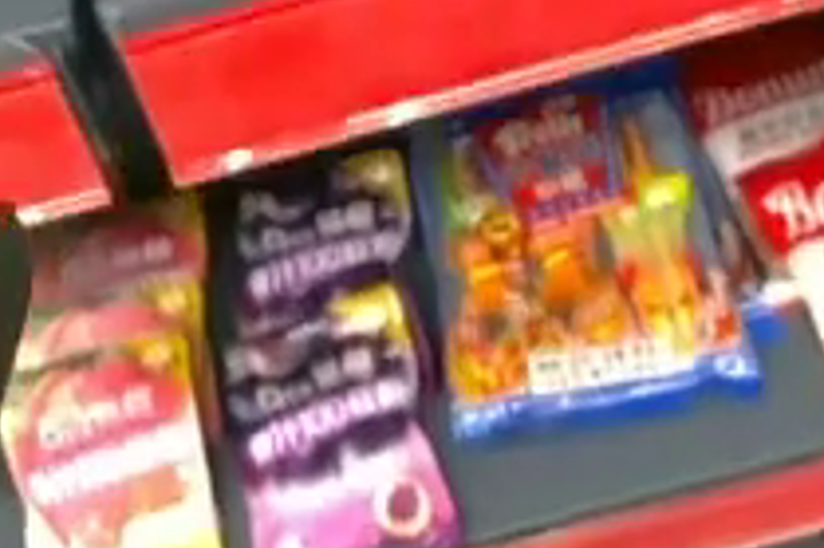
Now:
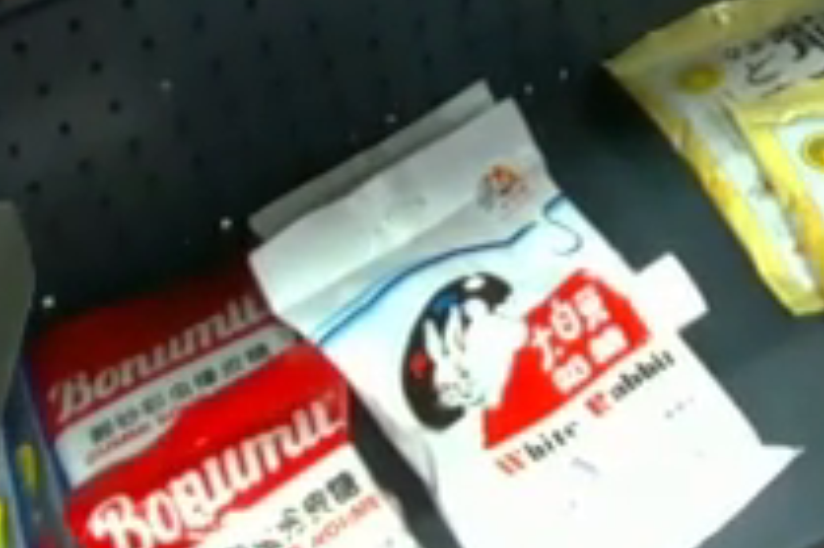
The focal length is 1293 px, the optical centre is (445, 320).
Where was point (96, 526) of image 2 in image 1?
[770, 202]
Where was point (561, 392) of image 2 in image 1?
out of view
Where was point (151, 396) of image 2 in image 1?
[789, 113]
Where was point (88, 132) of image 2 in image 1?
out of view
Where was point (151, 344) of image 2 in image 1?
[781, 73]
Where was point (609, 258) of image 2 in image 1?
out of view
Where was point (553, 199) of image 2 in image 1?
out of view
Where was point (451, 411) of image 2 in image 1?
out of view
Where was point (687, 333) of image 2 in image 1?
out of view
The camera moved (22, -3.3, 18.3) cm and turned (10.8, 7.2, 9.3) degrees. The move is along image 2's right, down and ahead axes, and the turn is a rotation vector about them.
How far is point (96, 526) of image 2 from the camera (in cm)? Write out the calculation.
In image 1: (770, 202)
Lens distortion: small
With the camera's turn undone = (770, 202) rotated by (-10.8, -7.2, -9.3) degrees = (598, 409)
Parallax in x = 598 − 96 = 502 px
Pixels from centre = 598 − 445 = 153 px
Depth = (focal length × move right − pixels from centre × move ahead) ÷ parallax = (1293 × 22 − 153 × 18.3) ÷ 502 = (28446 − 2799.9) ÷ 502 = 25646.1 ÷ 502 = 51.1 cm
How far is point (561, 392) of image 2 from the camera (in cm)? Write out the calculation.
In image 1: out of view, so can't triangulate
Depth by eye ≈ 51.7 cm
